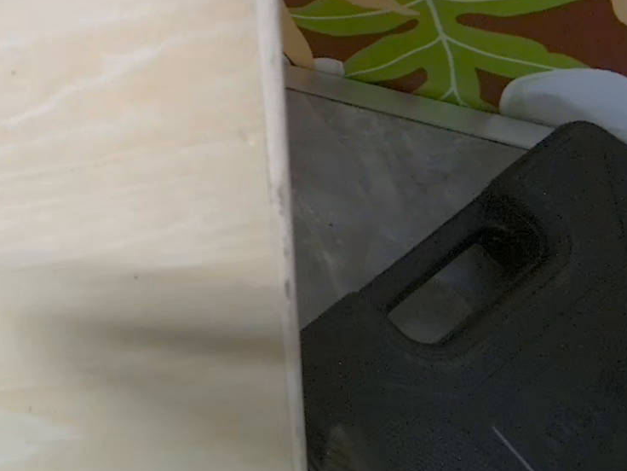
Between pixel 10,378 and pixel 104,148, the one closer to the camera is pixel 104,148.
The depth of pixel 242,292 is 11.7 cm.
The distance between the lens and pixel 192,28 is 8.4 cm.
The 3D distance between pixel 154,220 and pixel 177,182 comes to 0.9 cm.
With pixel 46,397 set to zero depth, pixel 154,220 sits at -2.5 cm.
